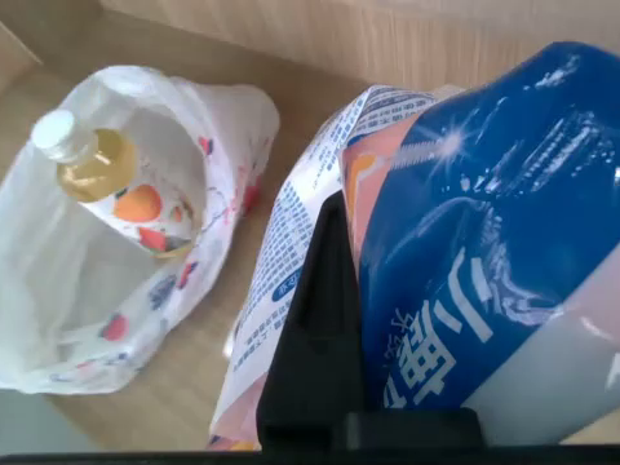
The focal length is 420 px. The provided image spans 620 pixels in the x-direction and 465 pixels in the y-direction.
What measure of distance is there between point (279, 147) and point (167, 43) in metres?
0.308

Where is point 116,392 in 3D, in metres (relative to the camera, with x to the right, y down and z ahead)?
(-0.182, 0.151, 0.410)

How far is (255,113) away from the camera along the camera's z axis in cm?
43.6

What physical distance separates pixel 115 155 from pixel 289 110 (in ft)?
0.801

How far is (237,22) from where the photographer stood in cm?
56.3

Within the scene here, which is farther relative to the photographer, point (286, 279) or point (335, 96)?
point (335, 96)

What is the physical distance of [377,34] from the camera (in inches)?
17.24

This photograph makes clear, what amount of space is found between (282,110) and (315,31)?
101 mm

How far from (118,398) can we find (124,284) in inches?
4.54

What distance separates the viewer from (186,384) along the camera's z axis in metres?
0.396

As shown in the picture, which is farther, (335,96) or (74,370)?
(335,96)

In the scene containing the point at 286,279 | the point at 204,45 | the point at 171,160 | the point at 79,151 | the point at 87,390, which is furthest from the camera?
the point at 204,45

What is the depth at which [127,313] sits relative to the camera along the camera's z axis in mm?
440

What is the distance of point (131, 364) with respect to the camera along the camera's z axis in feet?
1.322

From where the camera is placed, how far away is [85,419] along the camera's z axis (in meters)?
0.404

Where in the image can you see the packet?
(530, 246)

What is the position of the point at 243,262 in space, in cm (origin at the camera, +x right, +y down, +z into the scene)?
(-6.8, 3.1, 44.2)

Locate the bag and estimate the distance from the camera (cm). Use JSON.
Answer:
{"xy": [116, 258], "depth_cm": 48.0}

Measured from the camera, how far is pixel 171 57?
643mm
